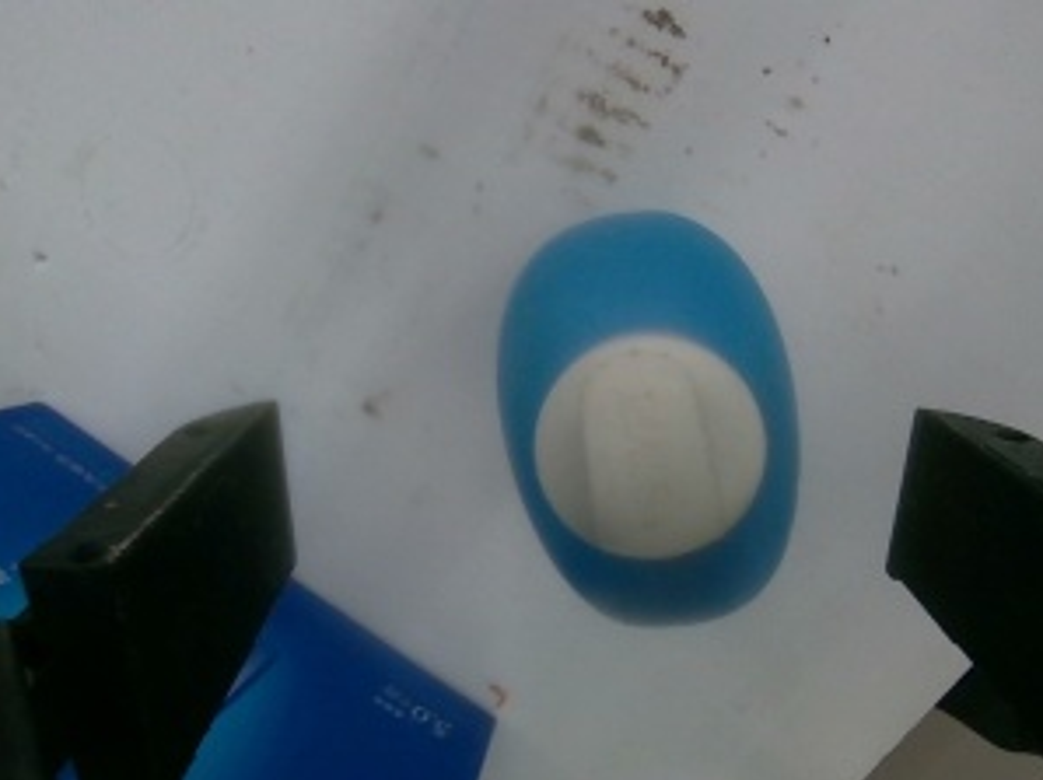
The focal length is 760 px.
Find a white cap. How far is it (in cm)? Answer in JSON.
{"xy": [649, 449], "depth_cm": 10.1}
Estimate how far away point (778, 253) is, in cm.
27.6
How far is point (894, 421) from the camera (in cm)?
28.3
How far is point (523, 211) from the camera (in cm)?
28.6
